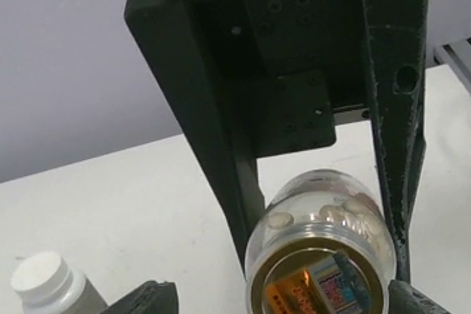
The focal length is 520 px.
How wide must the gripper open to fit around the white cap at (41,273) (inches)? 1.5 in
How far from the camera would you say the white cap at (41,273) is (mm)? 368 mm
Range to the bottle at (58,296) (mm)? 370 mm
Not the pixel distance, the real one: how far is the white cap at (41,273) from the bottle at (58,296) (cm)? 2.0 cm
